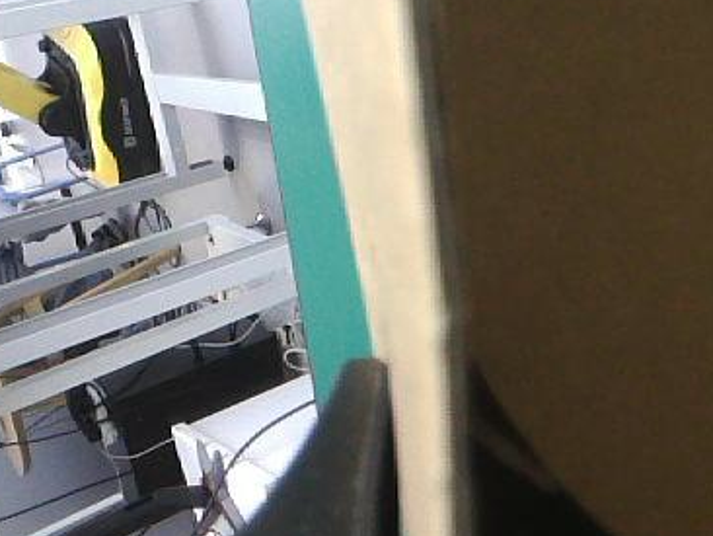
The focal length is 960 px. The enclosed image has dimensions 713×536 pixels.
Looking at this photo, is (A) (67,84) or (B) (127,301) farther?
(A) (67,84)

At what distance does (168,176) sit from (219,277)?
3.212 ft

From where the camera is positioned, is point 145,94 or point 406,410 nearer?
point 406,410

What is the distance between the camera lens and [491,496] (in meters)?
0.085

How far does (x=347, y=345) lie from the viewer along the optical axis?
1.962 feet

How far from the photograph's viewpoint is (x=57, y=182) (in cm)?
326.3

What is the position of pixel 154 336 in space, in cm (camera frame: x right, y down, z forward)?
(-41.3, 13.7, 203.1)

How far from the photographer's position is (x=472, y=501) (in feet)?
0.278

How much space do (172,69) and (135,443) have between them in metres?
1.151

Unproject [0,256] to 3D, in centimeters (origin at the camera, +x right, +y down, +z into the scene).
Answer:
(-106.4, -4.1, 297.5)

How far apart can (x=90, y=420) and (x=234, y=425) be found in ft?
2.093

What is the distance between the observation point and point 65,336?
1.785 meters

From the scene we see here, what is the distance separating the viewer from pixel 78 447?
239.8 cm

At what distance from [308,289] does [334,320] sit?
3.1cm

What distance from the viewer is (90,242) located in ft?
10.295

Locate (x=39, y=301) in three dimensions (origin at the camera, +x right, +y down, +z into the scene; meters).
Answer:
(-0.846, 0.084, 2.662)

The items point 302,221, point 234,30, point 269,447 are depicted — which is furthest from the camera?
point 234,30

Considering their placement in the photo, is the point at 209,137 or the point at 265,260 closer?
the point at 265,260

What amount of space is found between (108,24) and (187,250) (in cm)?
71.2

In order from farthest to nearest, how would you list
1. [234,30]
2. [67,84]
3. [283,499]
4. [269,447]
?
[67,84] → [234,30] → [269,447] → [283,499]

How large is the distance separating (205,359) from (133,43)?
3.445 ft

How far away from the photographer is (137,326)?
209.0 centimetres

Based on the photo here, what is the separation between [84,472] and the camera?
7.841 ft
